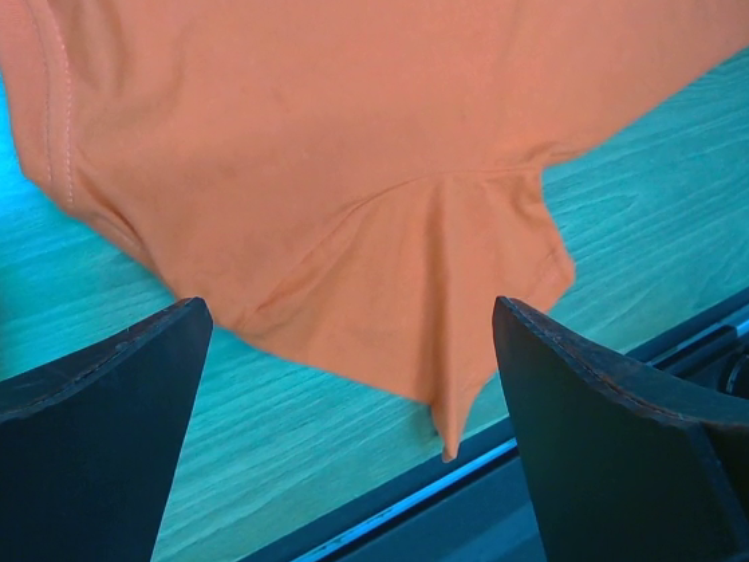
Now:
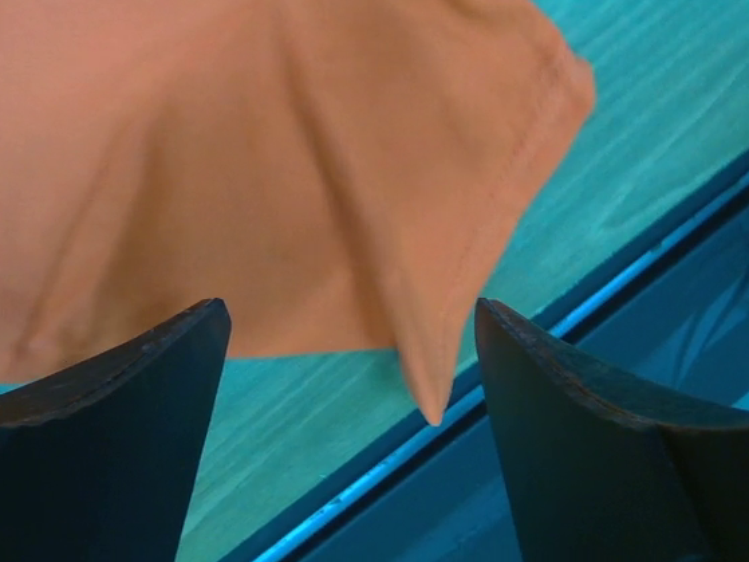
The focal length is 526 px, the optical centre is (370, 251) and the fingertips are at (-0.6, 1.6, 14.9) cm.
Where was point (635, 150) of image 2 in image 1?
[589, 320]
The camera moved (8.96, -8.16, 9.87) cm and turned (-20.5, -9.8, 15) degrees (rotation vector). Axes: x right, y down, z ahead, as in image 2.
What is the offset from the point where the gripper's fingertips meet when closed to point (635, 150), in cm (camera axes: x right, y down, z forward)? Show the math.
Match in image 1: (589, 320)
Lens distortion: small
Without the rotation = (589, 320) rotated by (20.5, 9.8, -15) degrees = (701, 47)
Disparity in y = 47 − 150 = -103 px
Pixels from centre = 47 − 251 = -204 px
Depth = (focal length × move down − pixels from centre × move ahead) / disparity = (526 × (-8.16) − (-204) × 9.87) / (-103) = (-4292.16 − (-2013.48)) / (-103) = -2278.68 / (-103) = 22.1 cm
Right of the camera = (x − centre x) × depth / focal length = (635 − 370) × 22.1 / 526 = 11.1 cm
Down from the camera = (y − centre y) × depth / focal length = (150 − 251) × 22.1 / 526 = -4.2 cm
From the fingertips = (right, down, depth) − fingertips = (11.1, -4.2, 22.1) − (-0.6, 1.6, 14.9) = (11.7, -5.8, 7.2) cm
Would closing now pinch that exact spot? no
